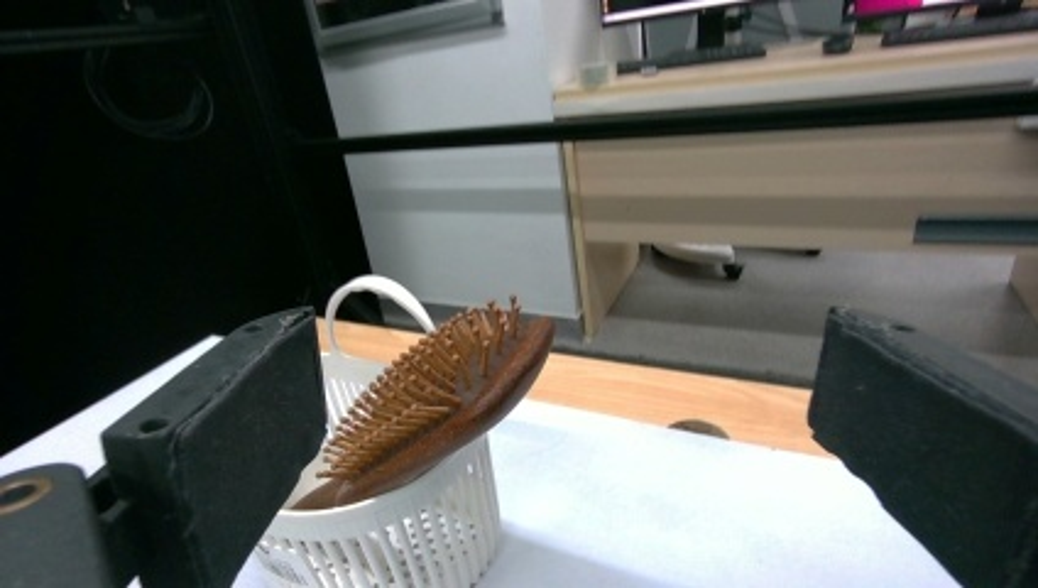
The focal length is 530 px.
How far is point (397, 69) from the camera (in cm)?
149.1
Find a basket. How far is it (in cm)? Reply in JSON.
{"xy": [412, 537], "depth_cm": 24.9}
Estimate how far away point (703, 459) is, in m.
0.348
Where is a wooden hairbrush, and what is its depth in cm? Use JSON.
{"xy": [451, 385], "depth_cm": 20.4}
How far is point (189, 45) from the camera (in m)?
1.348
